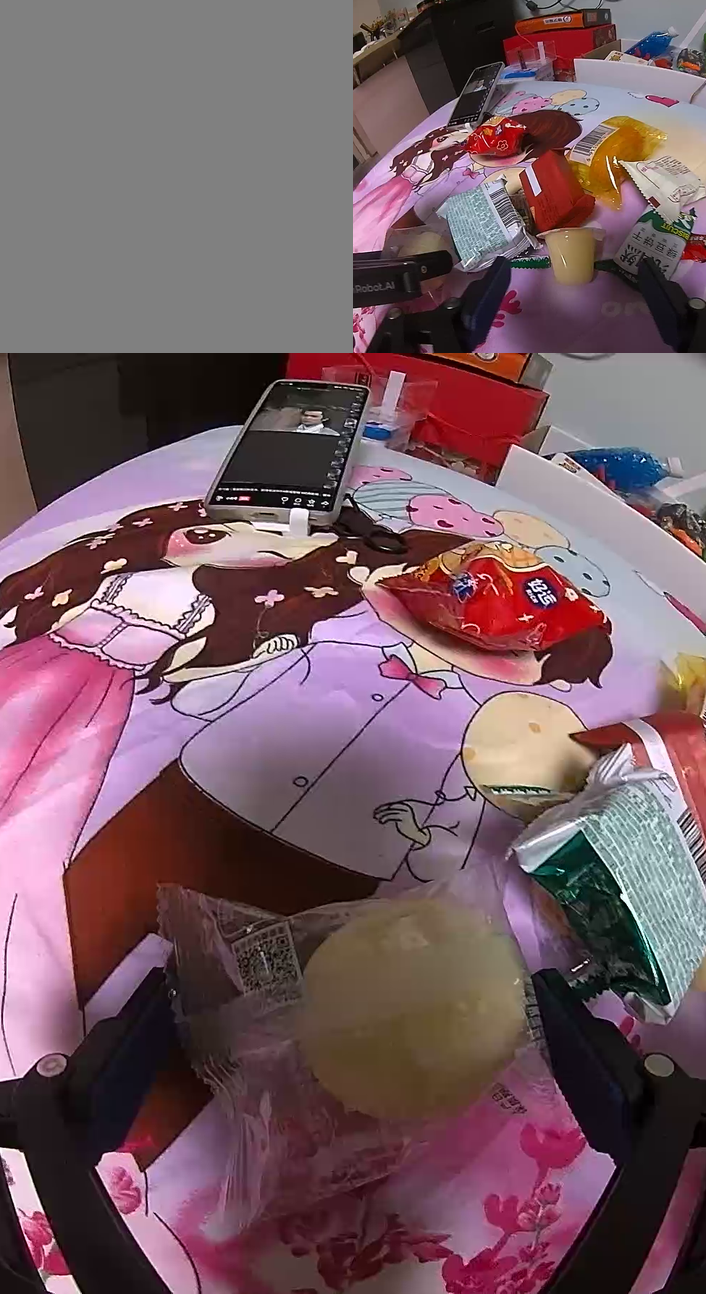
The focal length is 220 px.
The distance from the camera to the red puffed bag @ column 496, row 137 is 23 centimetres.
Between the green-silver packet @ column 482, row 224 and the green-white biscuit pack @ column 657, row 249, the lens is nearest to the green-white biscuit pack.
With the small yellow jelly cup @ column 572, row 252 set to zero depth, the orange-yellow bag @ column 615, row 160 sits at 4 centimetres.
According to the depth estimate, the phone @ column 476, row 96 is 38 centimetres from the camera.
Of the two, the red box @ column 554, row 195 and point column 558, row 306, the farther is the red box @ column 554, row 195.
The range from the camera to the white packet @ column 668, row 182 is 14 centimetres.
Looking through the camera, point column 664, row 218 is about 13 centimetres away.
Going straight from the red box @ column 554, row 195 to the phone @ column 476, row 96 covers 29 centimetres.
